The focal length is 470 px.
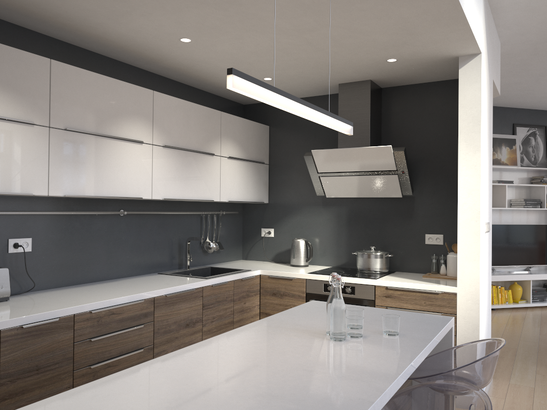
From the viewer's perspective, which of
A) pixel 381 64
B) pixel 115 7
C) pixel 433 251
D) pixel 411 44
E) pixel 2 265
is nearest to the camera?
pixel 115 7

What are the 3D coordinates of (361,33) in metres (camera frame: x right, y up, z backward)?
(0.55, 1.08, -2.97)

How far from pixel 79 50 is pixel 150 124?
68 centimetres

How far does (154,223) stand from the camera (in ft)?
12.8

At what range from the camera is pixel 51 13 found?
2.72 meters

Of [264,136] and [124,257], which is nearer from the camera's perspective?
[124,257]

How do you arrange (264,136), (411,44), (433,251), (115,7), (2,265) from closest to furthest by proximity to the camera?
1. (115,7)
2. (2,265)
3. (411,44)
4. (433,251)
5. (264,136)

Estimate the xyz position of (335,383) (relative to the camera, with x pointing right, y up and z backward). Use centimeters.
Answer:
(19, -56, -147)

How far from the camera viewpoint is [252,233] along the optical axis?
4960 mm

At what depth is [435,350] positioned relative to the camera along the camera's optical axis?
2.43 metres

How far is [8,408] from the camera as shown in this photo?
2254mm

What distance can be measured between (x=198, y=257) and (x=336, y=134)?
1740 millimetres

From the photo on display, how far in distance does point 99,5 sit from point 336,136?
8.18 ft

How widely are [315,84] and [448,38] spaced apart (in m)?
1.36

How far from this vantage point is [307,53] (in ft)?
11.0

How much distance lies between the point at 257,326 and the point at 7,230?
5.65 feet

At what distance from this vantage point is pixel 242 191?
445 centimetres

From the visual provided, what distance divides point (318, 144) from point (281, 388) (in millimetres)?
3390

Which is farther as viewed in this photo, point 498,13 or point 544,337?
point 544,337

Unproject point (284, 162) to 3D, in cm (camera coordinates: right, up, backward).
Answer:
(12, 43, -478)

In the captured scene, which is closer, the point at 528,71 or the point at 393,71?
the point at 393,71

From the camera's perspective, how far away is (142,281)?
349 cm

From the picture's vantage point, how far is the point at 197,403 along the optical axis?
4.30 ft
